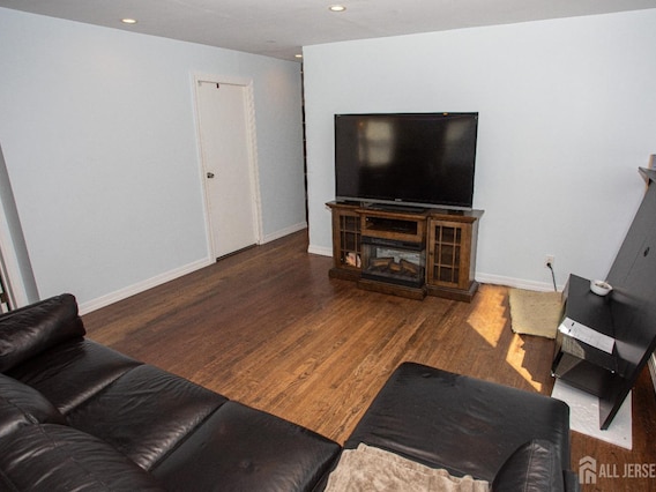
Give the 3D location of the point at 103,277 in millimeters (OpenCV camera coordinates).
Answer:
(-2009, 284, 3742)

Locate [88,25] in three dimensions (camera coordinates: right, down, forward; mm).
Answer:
(-1928, -1770, 3366)

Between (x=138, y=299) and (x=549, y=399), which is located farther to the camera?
(x=138, y=299)

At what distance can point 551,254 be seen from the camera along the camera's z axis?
3.71m

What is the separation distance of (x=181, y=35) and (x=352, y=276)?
108 inches

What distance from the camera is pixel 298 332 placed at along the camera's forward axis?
3.21 meters

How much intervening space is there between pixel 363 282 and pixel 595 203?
2.08 m

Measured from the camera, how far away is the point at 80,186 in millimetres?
3469

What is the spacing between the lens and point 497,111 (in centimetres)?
364

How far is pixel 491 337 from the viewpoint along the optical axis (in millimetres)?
3045

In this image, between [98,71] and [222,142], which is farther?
[222,142]

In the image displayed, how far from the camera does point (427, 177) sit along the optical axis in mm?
3717

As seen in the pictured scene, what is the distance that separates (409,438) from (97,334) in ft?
8.98

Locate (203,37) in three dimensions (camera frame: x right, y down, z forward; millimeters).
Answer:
(-1159, -1947, 3899)

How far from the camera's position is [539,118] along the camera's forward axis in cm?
349

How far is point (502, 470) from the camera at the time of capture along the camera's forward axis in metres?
1.10

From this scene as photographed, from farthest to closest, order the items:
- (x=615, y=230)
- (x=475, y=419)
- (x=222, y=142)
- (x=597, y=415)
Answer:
(x=222, y=142)
(x=615, y=230)
(x=597, y=415)
(x=475, y=419)

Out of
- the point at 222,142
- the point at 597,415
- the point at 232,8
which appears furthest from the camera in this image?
the point at 222,142

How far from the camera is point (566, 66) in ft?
10.9

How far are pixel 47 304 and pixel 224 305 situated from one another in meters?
1.68

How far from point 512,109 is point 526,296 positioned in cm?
164

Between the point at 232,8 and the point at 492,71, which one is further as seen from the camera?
the point at 492,71

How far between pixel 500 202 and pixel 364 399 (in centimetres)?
235
